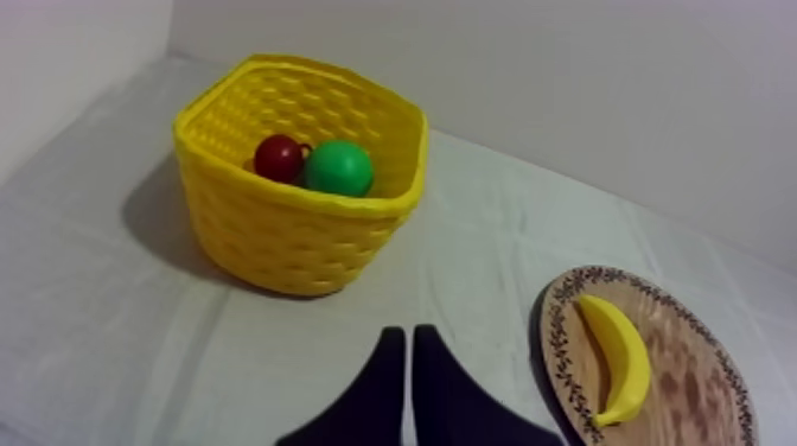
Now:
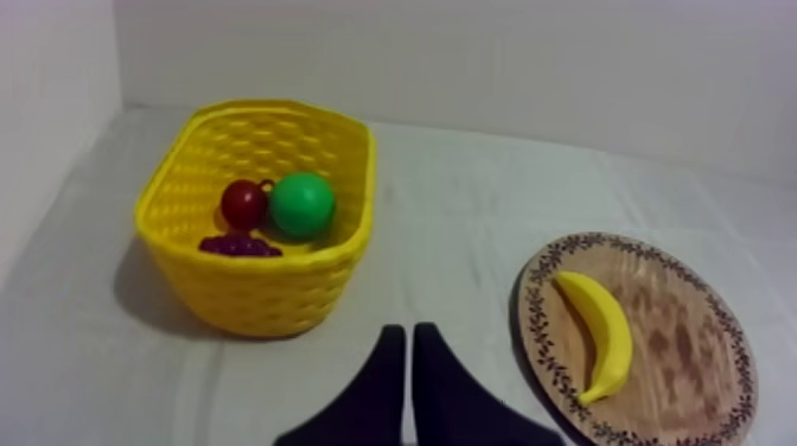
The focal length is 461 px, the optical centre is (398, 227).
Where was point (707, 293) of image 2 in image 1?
[716, 348]
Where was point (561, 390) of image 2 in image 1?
[576, 408]
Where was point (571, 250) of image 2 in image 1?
[593, 280]
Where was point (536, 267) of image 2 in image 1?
[560, 287]
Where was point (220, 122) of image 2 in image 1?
[272, 74]
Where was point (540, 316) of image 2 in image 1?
[560, 333]
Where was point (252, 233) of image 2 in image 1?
hidden
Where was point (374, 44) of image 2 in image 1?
[430, 47]
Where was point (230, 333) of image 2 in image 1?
[239, 282]
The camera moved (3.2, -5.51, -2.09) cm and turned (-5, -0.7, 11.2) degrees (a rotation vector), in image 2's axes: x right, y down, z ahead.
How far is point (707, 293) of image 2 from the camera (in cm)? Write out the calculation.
Same point in image 1: (716, 348)
Lens distortion: too large to triangulate
Depth by eye ≈ 50.0 cm
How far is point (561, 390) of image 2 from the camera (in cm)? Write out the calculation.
Same point in image 1: (576, 408)
Lens distortion: too large to triangulate
Depth by eye ≈ 36.6 cm
